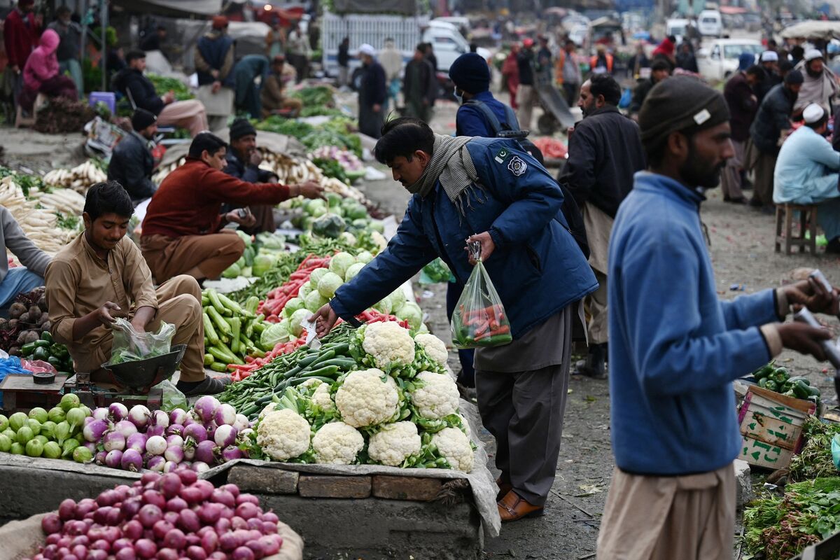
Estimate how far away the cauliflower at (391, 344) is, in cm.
432.0
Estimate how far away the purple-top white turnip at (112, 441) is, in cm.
419.1
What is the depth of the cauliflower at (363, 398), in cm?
412.1
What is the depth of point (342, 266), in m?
6.773
